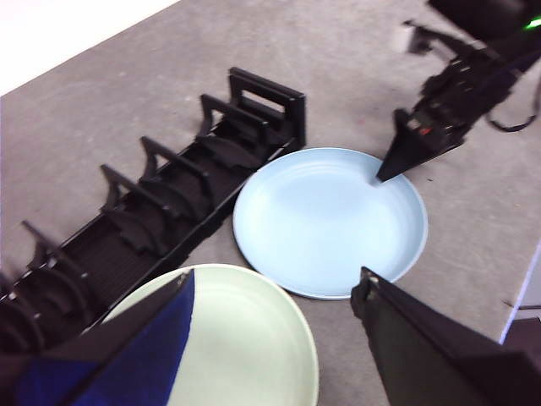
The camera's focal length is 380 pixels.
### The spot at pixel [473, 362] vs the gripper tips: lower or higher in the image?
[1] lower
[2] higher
[1] lower

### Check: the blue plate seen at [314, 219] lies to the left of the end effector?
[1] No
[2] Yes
[1] No

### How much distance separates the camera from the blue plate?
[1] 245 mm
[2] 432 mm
[2] 432 mm

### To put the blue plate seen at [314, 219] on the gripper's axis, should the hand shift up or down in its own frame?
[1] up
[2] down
[2] down

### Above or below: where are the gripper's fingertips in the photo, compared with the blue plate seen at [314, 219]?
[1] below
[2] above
[1] below

